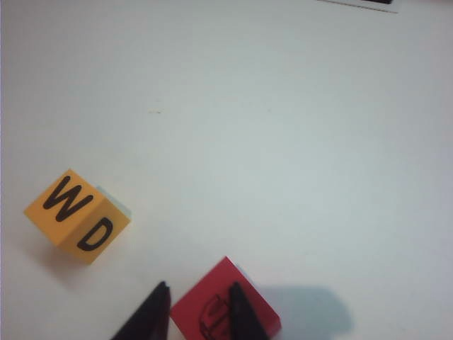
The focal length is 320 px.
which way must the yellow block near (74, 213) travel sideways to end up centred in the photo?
right
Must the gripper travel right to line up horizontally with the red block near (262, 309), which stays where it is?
yes
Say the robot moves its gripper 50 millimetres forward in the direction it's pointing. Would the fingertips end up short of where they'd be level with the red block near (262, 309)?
yes
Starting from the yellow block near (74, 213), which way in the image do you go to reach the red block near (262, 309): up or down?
down
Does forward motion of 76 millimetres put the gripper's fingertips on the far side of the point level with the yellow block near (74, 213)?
no
